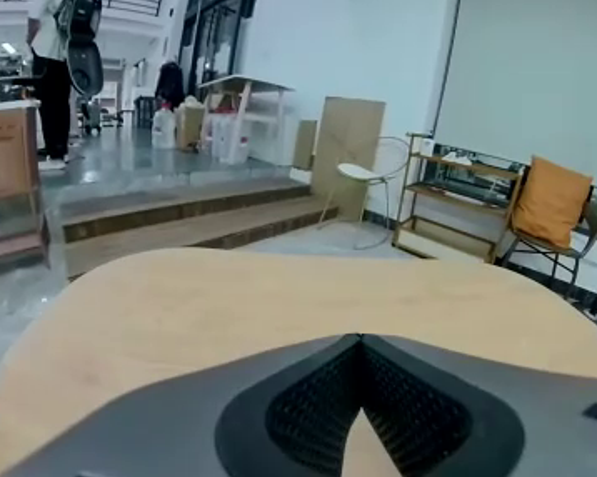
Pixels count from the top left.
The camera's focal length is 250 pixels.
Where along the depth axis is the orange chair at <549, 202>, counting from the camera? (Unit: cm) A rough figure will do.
about 95 centimeters
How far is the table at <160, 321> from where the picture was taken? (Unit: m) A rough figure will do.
about 0.35 meters
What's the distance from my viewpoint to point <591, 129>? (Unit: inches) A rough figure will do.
about 33 inches
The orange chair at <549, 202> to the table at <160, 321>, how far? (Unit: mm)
about 1700 millimeters
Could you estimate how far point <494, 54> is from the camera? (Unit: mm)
about 1158 millimeters
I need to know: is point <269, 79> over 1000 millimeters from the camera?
yes
